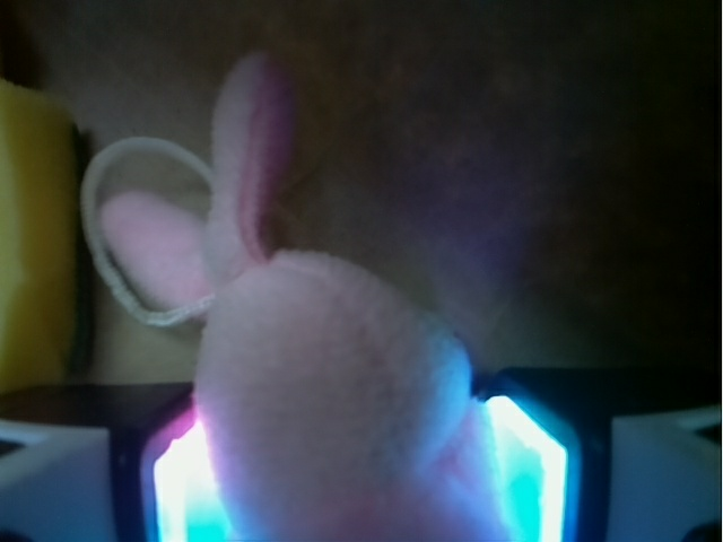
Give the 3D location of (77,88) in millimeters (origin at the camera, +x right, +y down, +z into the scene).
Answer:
(-51, -36, 66)

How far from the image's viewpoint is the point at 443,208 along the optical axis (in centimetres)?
6.6

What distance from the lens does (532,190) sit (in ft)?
0.213

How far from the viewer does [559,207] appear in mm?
65

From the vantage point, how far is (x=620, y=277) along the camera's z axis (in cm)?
6.5

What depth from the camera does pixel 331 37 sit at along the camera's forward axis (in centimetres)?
6.5

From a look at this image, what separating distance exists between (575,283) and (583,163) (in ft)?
0.071

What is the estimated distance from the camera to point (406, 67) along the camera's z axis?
6.5 cm

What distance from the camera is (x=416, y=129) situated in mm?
66

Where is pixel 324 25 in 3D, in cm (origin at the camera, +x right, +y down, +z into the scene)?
(-0.3, -4.5, 6.5)

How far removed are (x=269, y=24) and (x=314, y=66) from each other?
12mm

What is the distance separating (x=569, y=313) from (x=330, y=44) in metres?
0.065

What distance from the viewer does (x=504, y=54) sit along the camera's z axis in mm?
63

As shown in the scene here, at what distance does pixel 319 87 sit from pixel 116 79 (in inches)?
1.51

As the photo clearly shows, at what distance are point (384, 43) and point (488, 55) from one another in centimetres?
1.9

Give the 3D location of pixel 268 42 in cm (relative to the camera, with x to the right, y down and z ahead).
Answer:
(-1.4, -4.3, 6.6)

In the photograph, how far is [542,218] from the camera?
65 millimetres
